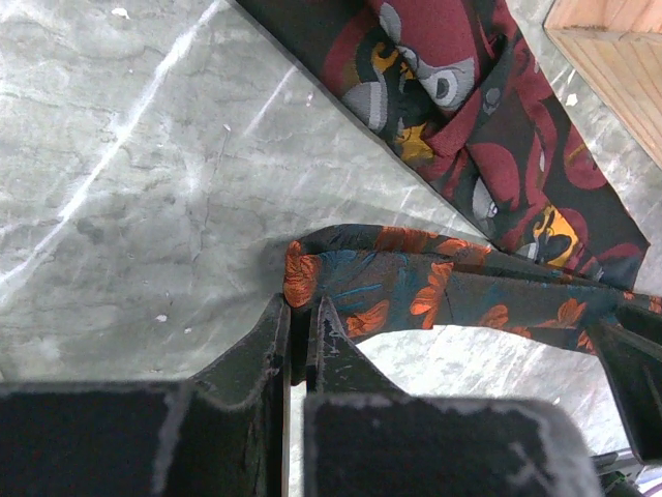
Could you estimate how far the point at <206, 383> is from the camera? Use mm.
76 mm
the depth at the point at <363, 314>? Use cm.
16.0 cm
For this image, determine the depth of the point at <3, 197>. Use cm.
11.5 cm
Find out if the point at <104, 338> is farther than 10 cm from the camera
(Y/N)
Y
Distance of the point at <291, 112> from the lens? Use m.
0.147 m
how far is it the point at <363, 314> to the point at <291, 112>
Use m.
0.074 m
